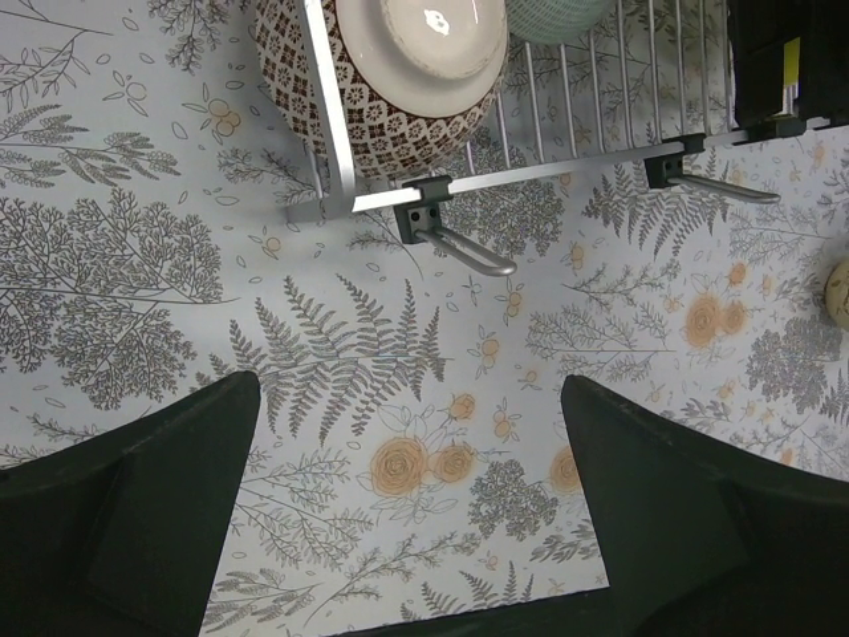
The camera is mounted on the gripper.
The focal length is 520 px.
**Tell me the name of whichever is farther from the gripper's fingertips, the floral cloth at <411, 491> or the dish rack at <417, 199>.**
The floral cloth.

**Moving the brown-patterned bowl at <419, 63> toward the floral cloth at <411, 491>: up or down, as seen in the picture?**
Down.

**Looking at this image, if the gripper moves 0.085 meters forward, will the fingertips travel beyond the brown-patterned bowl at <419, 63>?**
No.

